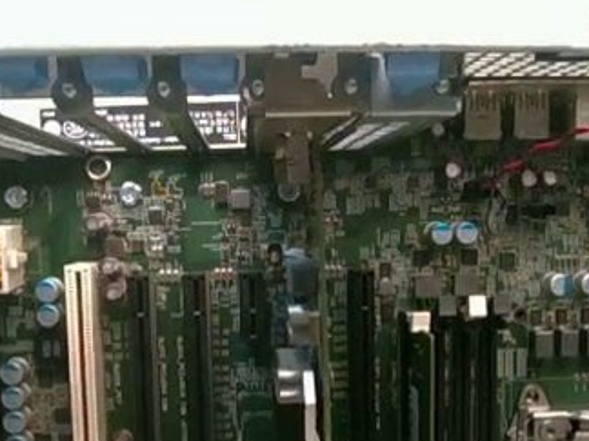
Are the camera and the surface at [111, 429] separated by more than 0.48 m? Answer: no
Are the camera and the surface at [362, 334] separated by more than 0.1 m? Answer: yes
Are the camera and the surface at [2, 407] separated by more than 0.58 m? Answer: no
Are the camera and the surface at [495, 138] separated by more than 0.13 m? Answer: yes
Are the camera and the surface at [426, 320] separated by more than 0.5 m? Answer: no
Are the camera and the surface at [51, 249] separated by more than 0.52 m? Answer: no
